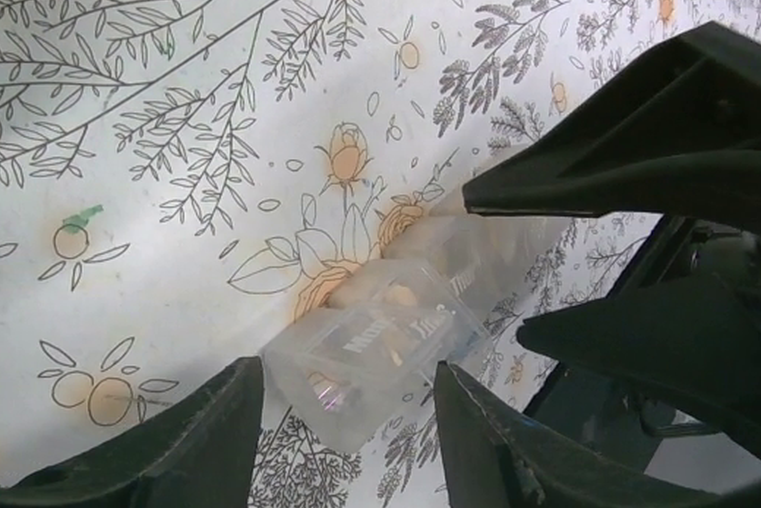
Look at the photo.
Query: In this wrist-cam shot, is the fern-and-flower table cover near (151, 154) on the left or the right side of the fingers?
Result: Left
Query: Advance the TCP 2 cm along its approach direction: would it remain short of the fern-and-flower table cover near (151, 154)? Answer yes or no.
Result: Yes
